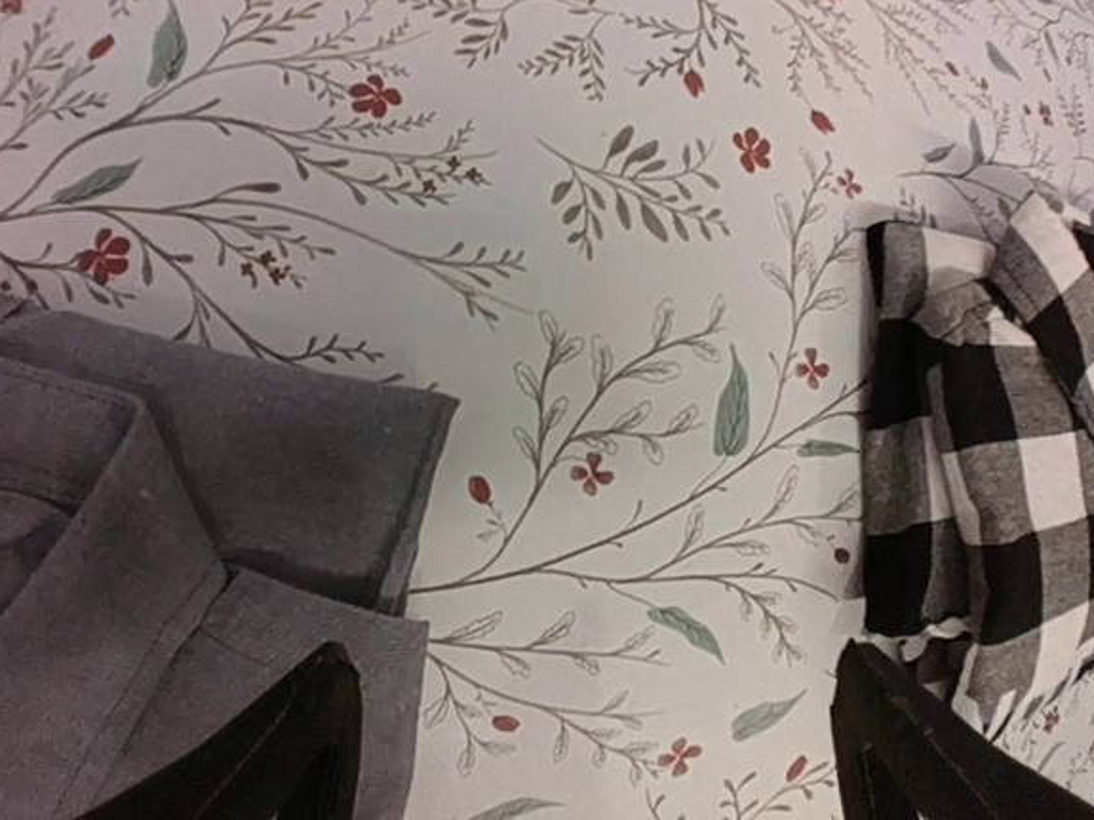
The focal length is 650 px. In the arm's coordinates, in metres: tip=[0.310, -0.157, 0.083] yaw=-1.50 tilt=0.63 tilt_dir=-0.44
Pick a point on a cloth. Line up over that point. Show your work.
Cloth: pixel (1030, 352)
Where the gripper would land: (494, 568)
Gap right in the picture: about 0.191 m
Gap up in the picture: about 0.063 m
Picture right, in the arm's axes = (cos(yaw), sin(yaw)) = (cos(-1.50), sin(-1.50)) = (0.071, -0.997)
Picture up, in the arm's axes = (-sin(yaw), cos(yaw)) = (0.997, 0.071)
Move = gap right * picture right + gap up * picture up = 0.191 * (0.071, -0.997) + 0.063 * (0.997, 0.071) = (0.076, -0.186) m
Goal = tip + move = (0.310, -0.157) + (0.076, -0.186) = (0.386, -0.343) m
Distance to move = sqrt(0.076^2 + (-0.186)^2) = 0.201 m
Lined up to begin with (within 0.02 m)? 0.201 >= 0.02, so no
